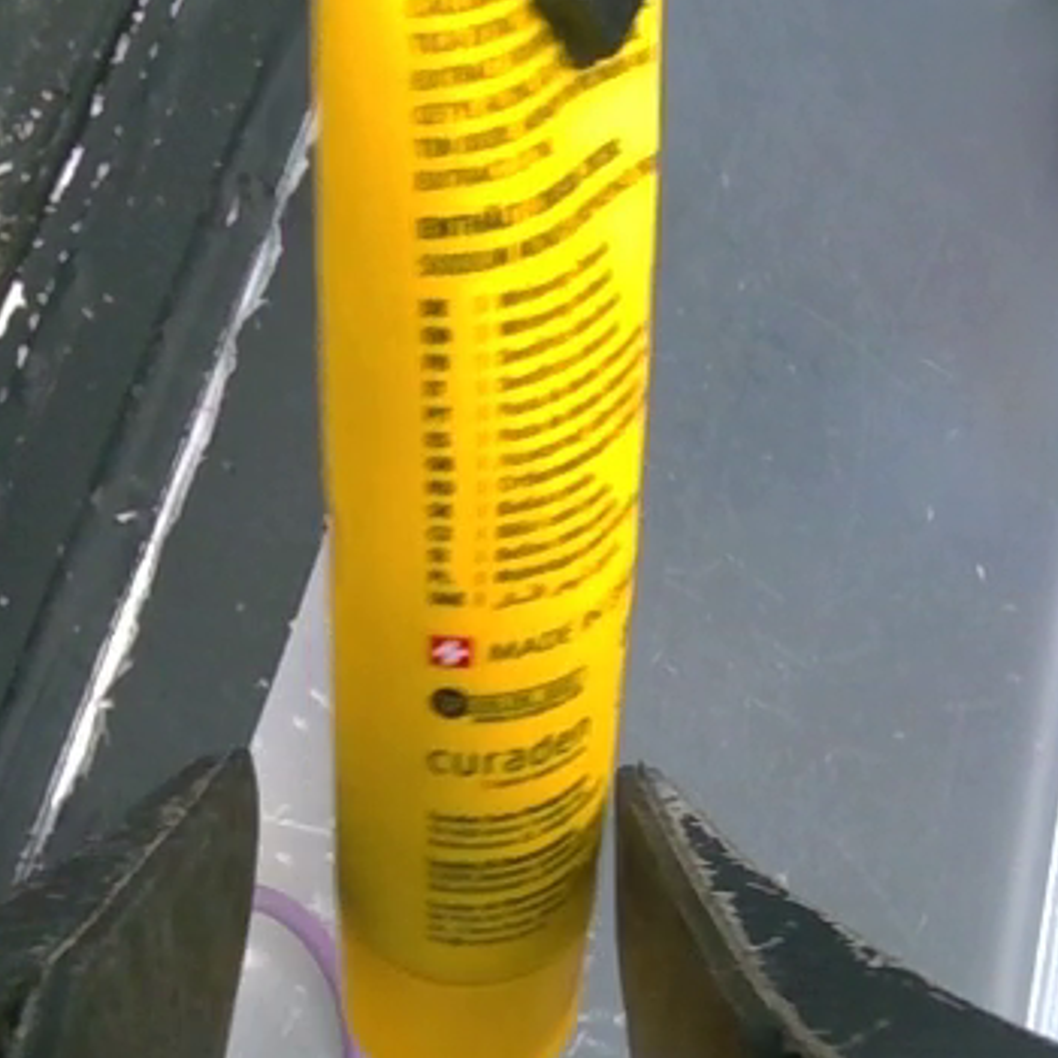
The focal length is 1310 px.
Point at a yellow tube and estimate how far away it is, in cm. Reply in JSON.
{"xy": [485, 140], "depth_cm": 8.5}
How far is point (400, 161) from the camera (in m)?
0.086
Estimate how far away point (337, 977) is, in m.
0.384
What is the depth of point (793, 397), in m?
0.530
